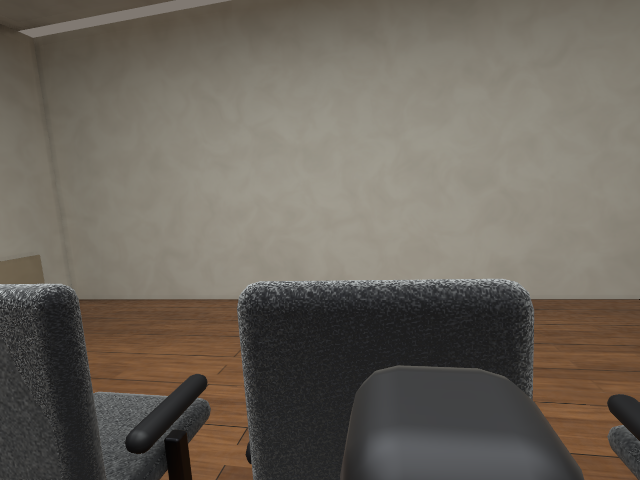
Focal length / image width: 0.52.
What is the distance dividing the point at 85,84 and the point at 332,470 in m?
5.235

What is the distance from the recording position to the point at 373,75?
3.597 m

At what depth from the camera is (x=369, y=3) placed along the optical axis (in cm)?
351.1

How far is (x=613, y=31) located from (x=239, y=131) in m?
3.758

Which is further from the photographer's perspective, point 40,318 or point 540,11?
point 540,11

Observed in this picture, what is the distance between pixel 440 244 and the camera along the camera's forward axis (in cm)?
369.8

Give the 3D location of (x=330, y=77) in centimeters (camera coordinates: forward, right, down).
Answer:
(368.4, 11.2, -174.0)

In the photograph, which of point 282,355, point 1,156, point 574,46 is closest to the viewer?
point 282,355

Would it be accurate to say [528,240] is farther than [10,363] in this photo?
Yes

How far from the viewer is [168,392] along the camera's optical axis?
2.245 m

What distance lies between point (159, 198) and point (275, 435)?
13.853 ft

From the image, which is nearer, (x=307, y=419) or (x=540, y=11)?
(x=307, y=419)

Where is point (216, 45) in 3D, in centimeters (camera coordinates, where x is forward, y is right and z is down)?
(387.8, -116.6, -219.2)

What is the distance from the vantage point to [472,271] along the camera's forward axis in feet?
12.045

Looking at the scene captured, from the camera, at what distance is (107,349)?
299.4cm

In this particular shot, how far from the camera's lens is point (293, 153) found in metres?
3.874

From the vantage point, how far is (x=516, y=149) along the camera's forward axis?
3.431m

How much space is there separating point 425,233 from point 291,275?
62.91 inches

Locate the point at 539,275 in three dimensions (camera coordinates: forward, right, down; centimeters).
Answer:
(354.8, 226.3, 36.6)

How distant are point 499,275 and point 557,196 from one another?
0.954m

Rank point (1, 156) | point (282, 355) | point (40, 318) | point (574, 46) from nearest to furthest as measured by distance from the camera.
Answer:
point (282, 355) < point (40, 318) < point (574, 46) < point (1, 156)

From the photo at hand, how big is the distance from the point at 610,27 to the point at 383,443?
4498mm

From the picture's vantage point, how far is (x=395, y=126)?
142.66 inches
